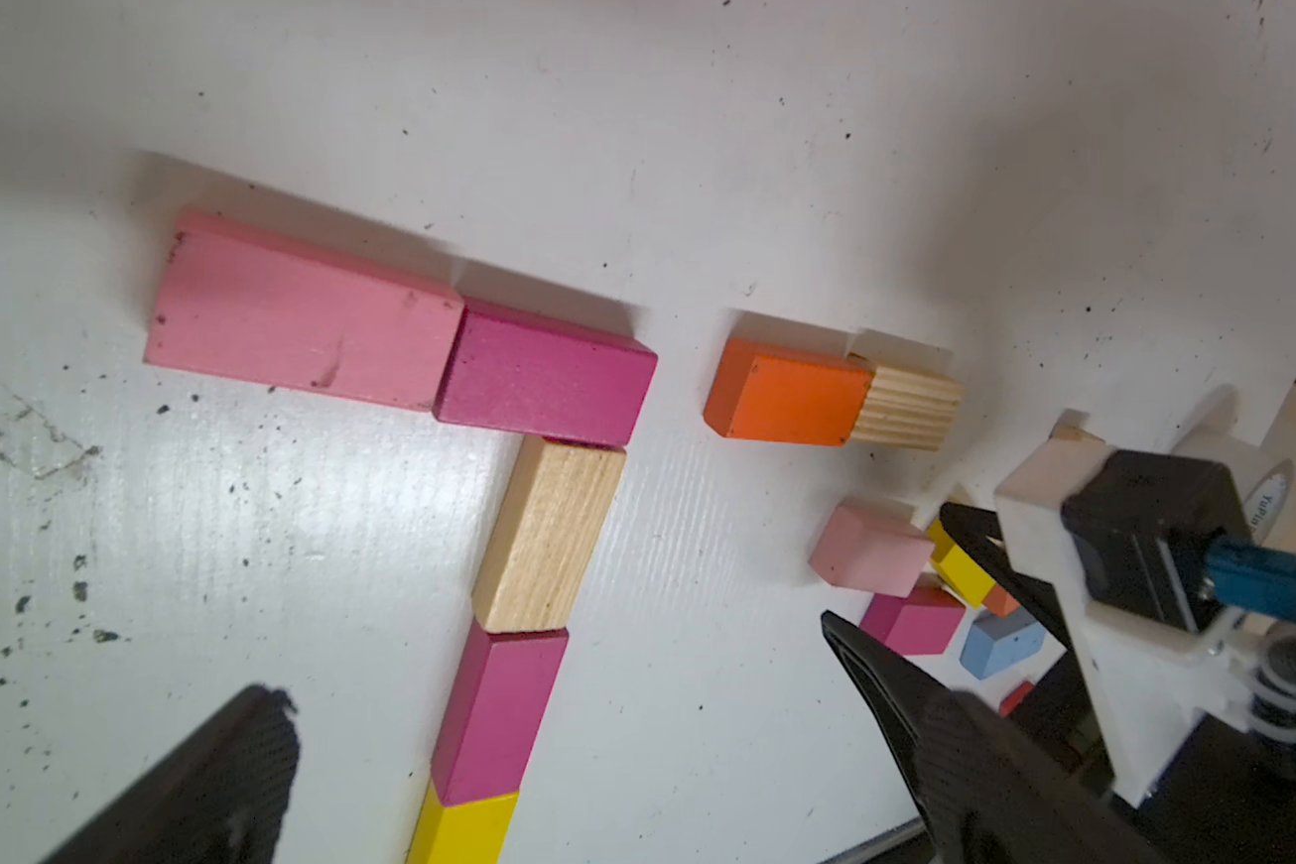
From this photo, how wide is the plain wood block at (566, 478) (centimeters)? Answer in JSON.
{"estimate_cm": 3.2}
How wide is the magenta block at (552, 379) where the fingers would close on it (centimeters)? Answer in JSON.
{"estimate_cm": 3.1}
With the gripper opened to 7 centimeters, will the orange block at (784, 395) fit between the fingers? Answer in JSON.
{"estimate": true}
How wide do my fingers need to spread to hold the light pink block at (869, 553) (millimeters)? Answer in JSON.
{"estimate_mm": 33}
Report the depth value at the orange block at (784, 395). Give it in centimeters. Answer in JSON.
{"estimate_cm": 22.7}
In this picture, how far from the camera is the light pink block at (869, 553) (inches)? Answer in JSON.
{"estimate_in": 11.2}
